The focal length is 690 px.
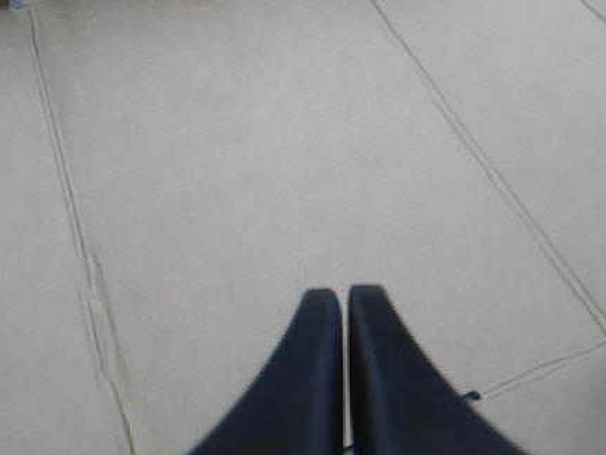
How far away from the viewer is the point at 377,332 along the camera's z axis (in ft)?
0.33

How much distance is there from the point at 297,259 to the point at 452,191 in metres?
0.08

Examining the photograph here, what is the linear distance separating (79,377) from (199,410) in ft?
0.15

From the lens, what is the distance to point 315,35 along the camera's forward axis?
1.202 ft

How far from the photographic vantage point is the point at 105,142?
0.32 meters

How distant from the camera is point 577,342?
26.6cm

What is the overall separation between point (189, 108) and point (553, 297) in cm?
18.6

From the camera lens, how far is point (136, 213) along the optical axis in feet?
0.98

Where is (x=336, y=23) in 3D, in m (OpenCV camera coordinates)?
(0.018, -0.113, 0.373)

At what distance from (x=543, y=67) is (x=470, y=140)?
7.0cm

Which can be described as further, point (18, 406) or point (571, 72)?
point (571, 72)

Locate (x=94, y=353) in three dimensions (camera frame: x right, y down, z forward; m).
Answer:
(-0.075, 0.045, 0.263)

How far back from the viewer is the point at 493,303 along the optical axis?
0.901 feet

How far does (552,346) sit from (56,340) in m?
0.18

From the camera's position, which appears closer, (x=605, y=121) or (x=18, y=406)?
(x=18, y=406)

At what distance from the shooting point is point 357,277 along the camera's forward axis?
0.28 meters

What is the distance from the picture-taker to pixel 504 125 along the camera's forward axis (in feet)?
1.08

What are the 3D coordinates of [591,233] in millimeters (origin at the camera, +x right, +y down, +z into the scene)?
(123, 2, 294)

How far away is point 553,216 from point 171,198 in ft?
0.55

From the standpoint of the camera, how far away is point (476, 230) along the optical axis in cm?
29.4

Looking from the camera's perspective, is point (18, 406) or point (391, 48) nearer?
point (18, 406)
